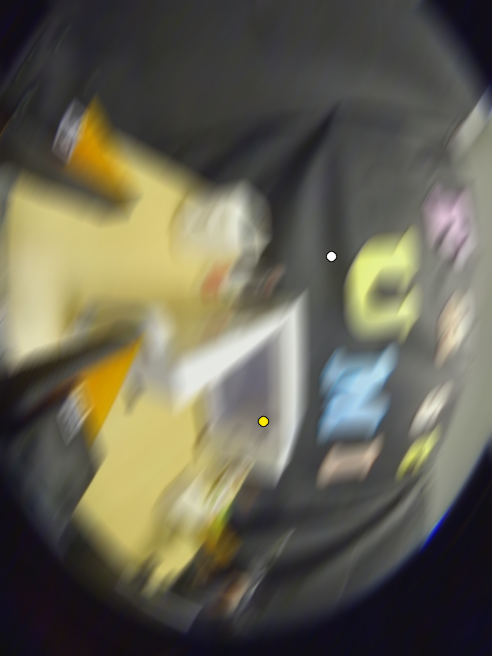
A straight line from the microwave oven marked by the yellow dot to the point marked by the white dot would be 57.7cm long.
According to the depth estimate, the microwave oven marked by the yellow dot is 66.7cm from the camera.
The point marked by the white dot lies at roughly 73.4cm from the camera.
